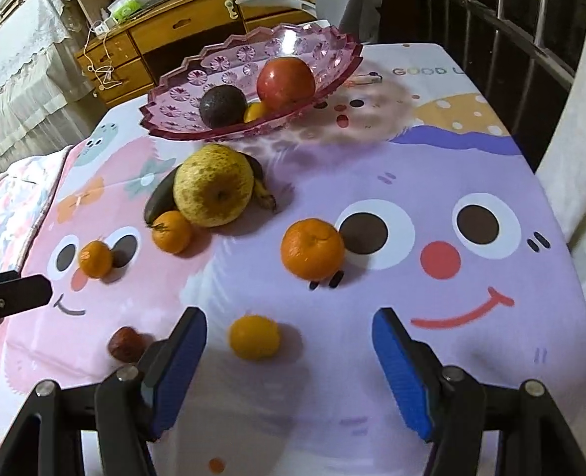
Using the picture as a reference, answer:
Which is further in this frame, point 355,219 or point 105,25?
point 105,25

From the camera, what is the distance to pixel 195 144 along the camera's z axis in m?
0.36

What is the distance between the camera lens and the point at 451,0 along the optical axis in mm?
457

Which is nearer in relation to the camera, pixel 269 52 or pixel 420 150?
pixel 420 150

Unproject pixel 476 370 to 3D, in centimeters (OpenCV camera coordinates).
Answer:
(12.5, 9.0, 16.6)

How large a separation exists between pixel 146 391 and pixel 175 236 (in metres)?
0.20

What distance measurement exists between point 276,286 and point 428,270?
0.12m

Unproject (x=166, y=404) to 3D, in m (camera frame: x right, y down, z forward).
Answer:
(-0.036, 0.048, 0.073)

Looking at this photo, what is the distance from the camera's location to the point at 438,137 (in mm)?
283

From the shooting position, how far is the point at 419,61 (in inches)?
14.72

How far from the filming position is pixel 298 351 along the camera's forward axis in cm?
20.3

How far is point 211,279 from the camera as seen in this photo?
0.821 ft

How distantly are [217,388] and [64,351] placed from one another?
0.623 feet

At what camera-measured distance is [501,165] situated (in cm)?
24.6

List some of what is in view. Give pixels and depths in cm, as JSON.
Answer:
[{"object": "small yellow-orange citrus", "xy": [254, 337], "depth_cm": 19.0}]

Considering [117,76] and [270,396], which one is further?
[117,76]

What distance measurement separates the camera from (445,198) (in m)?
0.24

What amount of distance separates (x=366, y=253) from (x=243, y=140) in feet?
0.67
